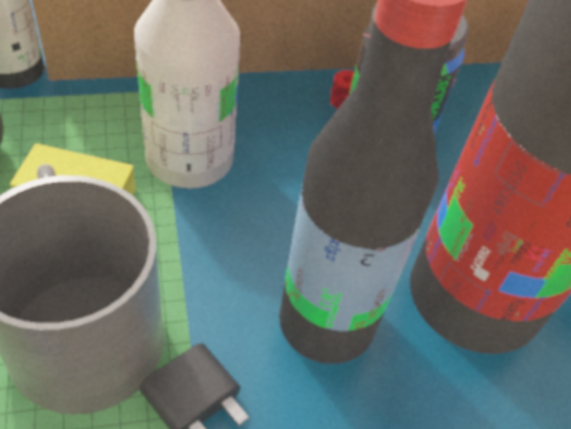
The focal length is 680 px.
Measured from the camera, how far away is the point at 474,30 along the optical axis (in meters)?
0.564

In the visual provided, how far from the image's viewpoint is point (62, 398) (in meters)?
0.344

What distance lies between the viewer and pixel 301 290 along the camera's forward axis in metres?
0.354

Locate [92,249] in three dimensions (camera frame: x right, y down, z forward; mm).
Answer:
(-112, 21, 389)

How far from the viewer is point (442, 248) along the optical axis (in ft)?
1.248

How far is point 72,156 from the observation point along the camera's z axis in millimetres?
446

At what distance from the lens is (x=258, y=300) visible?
418 mm

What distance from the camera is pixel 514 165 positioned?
30.8cm

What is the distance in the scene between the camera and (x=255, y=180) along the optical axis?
1.579ft

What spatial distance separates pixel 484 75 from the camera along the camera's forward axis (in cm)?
58.3
